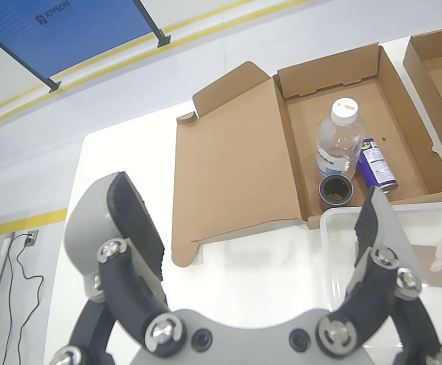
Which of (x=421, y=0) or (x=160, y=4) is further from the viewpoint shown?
(x=160, y=4)

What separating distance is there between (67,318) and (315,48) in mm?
1958

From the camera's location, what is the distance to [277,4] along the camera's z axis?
1.949m

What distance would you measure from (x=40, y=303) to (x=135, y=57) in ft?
7.369

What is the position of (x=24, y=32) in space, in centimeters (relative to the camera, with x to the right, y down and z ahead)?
(-193.2, -146.0, 232.5)

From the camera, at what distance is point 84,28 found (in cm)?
231.3

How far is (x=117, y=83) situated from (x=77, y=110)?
0.492 meters

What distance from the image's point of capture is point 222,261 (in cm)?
43.4

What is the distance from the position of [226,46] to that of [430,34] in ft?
6.202

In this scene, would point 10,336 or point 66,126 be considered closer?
point 10,336

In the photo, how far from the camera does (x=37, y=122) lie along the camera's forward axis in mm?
2682

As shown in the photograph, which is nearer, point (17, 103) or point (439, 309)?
point (439, 309)

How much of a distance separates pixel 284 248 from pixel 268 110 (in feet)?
0.855

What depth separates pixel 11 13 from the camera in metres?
2.147

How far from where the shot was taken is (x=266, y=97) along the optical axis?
0.462 metres

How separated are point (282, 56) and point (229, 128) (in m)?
1.531

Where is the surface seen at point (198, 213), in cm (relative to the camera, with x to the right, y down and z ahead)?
(-4.4, 6.1, 47.1)

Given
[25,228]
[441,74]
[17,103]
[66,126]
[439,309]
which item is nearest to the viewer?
[439,309]

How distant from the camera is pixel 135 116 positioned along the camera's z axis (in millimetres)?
2054

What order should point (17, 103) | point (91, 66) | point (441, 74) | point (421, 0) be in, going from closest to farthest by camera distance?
point (441, 74), point (421, 0), point (91, 66), point (17, 103)

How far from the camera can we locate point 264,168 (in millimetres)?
410

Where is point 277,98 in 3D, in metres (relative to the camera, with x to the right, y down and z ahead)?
(0.110, -0.166, 0.445)

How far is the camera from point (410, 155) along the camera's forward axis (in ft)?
1.202
